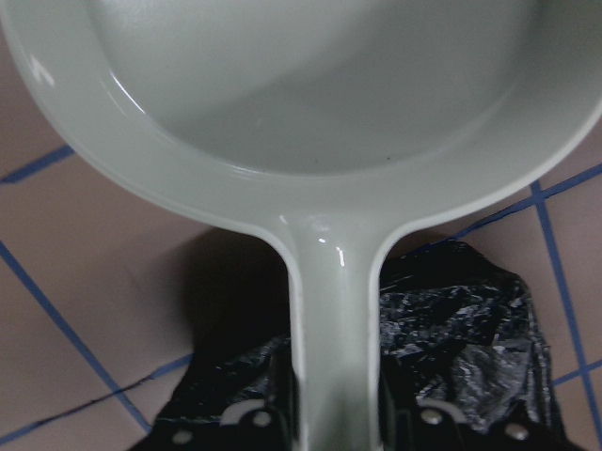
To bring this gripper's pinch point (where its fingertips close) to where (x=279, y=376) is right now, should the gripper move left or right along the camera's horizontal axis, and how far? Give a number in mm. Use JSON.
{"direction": "left", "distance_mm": 19}

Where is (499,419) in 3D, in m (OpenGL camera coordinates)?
(0.172, -0.170, -0.382)

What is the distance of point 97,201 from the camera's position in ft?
1.293

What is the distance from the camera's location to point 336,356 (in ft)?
0.473

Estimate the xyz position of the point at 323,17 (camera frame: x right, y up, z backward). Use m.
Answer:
(0.009, 0.092, -0.192)

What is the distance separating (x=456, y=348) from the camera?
37.6cm

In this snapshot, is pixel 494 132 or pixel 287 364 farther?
pixel 494 132

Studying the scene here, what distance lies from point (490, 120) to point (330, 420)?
138 millimetres

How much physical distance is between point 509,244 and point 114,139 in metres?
0.396

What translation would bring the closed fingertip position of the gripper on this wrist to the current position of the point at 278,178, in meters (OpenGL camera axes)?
(-0.022, 0.078, -0.033)

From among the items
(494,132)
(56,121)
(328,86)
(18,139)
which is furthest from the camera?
(18,139)

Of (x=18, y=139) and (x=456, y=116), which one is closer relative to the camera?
(x=456, y=116)

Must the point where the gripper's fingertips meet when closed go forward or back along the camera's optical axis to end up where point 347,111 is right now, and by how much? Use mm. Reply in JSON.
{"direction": "forward", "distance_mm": 41}

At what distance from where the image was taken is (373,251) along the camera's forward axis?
0.147m

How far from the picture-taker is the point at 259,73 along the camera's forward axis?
19.8 cm

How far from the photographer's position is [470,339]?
0.373 m

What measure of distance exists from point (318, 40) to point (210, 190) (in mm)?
86

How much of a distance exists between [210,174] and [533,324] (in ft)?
1.043

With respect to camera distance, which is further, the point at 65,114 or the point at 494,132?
the point at 494,132

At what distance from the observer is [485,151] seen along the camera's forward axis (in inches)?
6.83

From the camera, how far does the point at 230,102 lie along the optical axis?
19.7 centimetres

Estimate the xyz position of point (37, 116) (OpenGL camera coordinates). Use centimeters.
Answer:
(-22.3, 9.2, -36.6)

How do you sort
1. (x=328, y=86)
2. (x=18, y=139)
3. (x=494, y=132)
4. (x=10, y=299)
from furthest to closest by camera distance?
(x=10, y=299) → (x=18, y=139) → (x=328, y=86) → (x=494, y=132)

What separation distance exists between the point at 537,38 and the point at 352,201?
0.102 metres

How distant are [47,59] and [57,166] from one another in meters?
0.263

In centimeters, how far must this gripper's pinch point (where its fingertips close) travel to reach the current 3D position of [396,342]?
22.8

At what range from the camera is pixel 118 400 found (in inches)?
18.57
